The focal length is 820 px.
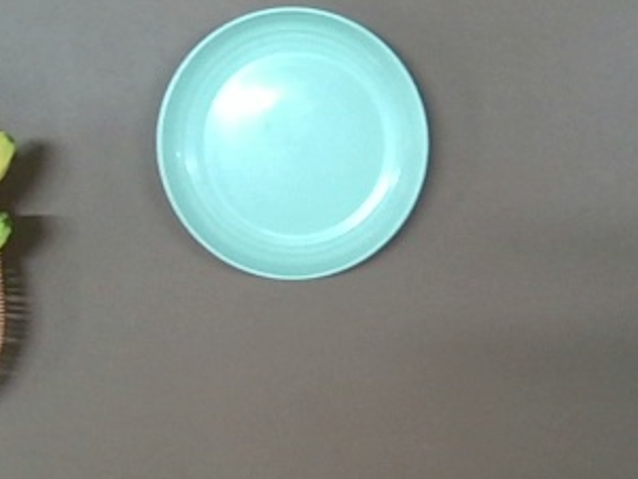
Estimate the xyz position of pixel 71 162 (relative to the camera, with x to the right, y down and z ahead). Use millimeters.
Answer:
(-192, -60, 640)

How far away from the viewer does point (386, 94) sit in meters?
0.61

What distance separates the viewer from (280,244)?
630mm

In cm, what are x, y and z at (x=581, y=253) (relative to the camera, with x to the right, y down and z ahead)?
(20.3, 1.1, 63.2)

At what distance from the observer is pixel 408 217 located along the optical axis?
0.63 metres

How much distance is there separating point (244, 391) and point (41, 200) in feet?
0.72

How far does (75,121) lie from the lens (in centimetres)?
63.5

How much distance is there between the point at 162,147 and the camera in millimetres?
610

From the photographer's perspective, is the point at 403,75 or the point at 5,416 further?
the point at 5,416

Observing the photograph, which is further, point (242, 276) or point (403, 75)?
point (242, 276)

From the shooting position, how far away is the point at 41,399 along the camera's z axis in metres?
0.67

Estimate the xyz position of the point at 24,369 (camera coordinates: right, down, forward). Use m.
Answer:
(-0.239, 0.106, 0.665)

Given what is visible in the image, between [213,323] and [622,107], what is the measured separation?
1.165 ft

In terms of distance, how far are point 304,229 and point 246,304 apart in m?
0.08

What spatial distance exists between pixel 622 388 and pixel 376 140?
27.7 cm

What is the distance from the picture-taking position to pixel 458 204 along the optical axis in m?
0.63

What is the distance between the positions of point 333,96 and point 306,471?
301mm

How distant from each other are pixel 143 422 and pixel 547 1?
45.5 centimetres

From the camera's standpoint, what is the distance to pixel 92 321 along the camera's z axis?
65.7cm

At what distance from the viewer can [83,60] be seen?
629 mm

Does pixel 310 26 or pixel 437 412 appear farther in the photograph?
pixel 437 412
